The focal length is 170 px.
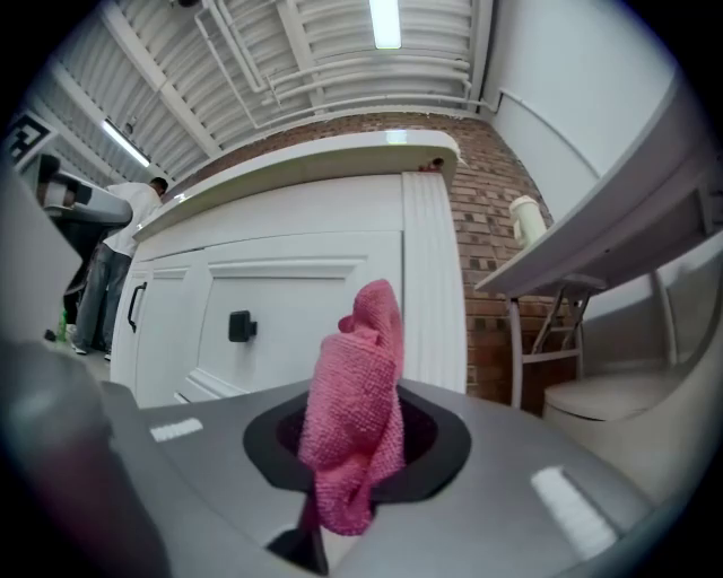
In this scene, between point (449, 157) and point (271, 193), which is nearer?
point (449, 157)

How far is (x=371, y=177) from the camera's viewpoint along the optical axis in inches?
7.60

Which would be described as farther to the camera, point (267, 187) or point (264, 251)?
point (267, 187)

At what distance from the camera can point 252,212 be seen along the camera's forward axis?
0.702ft

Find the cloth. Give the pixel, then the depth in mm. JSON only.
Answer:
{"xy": [363, 418], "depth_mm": 62}

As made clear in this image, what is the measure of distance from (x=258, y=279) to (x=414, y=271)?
0.17 m

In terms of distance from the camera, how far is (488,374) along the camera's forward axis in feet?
1.65

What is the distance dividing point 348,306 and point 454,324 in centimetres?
8.8

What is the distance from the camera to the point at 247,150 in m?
1.39

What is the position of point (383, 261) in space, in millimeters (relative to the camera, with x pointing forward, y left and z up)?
(149, -18, 24)

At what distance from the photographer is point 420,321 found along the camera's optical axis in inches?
5.04

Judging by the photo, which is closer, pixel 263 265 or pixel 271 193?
pixel 263 265

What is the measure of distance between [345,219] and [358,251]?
0.157 ft

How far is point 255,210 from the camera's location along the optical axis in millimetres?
214

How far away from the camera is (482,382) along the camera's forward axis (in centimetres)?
49.7

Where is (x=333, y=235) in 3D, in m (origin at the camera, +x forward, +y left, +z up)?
(0.167, 0.029, 0.054)

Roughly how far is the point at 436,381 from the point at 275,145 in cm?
210.0

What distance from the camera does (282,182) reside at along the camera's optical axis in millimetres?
211
